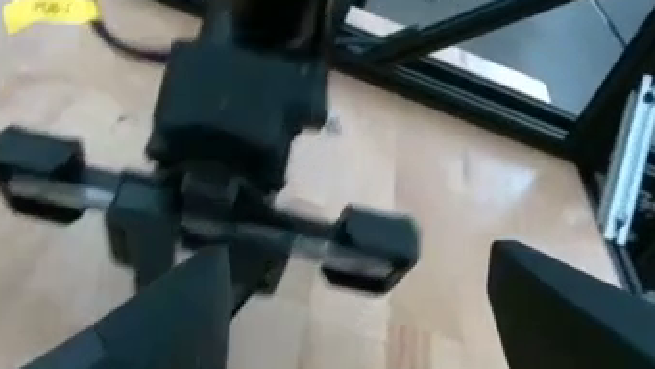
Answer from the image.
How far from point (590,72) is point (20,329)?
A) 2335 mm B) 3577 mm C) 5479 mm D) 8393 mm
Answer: B
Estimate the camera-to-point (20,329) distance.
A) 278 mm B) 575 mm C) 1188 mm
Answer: A
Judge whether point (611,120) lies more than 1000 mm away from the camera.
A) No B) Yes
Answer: A
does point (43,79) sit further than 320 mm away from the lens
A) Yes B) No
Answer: A
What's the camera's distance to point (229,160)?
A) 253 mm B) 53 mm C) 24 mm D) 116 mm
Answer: A
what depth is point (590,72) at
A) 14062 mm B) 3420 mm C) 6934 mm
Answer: B
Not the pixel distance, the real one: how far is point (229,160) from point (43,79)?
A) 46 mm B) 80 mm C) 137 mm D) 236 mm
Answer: D
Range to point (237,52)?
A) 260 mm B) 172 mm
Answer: A
